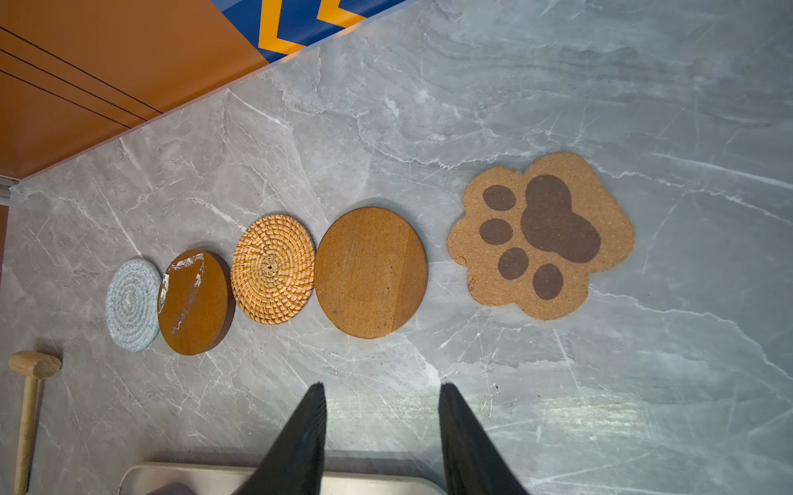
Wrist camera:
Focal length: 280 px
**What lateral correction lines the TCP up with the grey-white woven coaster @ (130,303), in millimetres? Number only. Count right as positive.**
-330

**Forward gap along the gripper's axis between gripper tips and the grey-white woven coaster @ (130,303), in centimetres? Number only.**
21.7

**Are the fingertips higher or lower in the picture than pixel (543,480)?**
Higher

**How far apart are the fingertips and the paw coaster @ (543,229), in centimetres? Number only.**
17.7

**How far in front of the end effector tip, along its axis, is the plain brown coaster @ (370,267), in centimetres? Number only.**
15.1

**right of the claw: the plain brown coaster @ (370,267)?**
Nope

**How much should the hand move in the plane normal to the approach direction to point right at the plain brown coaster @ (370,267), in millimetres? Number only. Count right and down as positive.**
[-18, 42]

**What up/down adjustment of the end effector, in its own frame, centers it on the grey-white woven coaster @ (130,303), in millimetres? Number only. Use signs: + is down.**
135

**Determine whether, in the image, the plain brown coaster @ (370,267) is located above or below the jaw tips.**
Above

